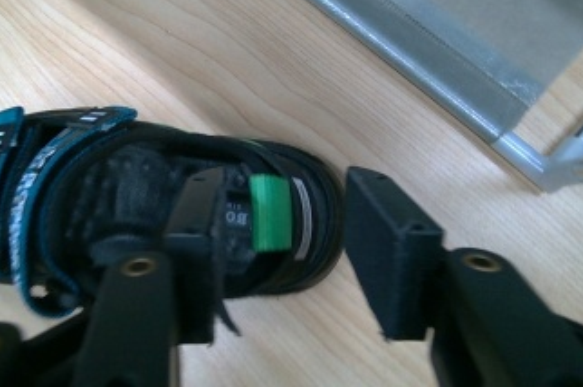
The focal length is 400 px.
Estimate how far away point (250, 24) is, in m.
0.213
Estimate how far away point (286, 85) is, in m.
0.207
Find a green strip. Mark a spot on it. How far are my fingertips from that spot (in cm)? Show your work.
Where the fingertips would meet: pixel (283, 192), depth ≈ 11.2 cm
Green strip: pixel (270, 190), depth ≈ 10.2 cm
Ahead = object depth - fingertip depth = 10.2 - 11.2 = -1.0 cm
Right of the fingertips ≈ -0.4 cm
Down from the fingertips ≈ -0.1 cm
Distance = √(ahead² + right² + down²) = √((-1.0)² + (-0.4)² + (-0.1)²) = 1.1 cm
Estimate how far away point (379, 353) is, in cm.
18.4
